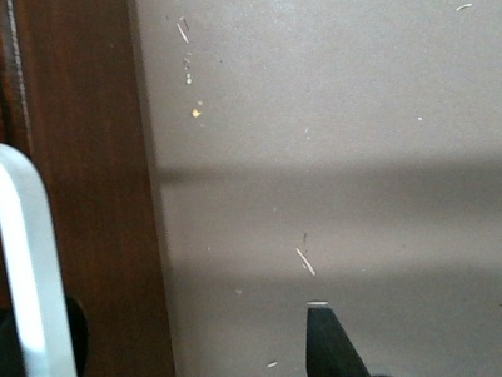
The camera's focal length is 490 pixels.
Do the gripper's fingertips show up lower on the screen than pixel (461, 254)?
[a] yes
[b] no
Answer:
a
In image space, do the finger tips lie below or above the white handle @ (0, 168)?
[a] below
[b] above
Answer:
a
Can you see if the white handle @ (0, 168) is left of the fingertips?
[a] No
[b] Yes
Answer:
b
